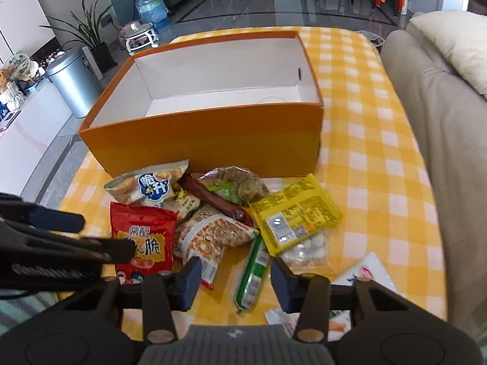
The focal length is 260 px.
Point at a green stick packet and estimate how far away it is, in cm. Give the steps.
Pixel: (252, 276)
Edge pixels: (241, 311), (264, 243)
Size in the image = √((264 - 241)² + (311 - 243)²) = 72 px
True size ≈ 7.7 cm
Depth = focal length · true size / size in the image = 260 · 7.7 / 72 = 27.8 cm
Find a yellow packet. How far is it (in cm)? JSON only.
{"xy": [295, 218], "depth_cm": 27.1}
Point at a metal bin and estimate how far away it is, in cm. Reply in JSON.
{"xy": [73, 79], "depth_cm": 106.3}
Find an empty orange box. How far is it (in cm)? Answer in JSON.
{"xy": [206, 137], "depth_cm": 27.0}
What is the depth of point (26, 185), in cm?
107.5
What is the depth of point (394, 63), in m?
0.59
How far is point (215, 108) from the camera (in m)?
0.24
